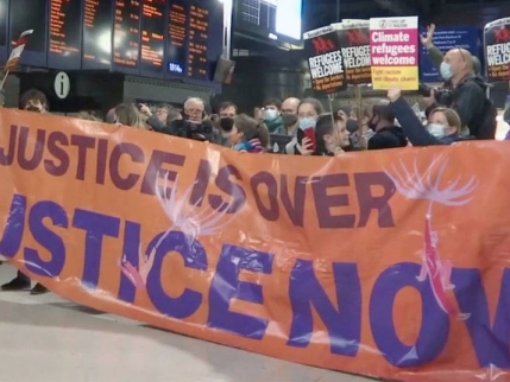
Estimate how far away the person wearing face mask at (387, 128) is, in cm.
576.6
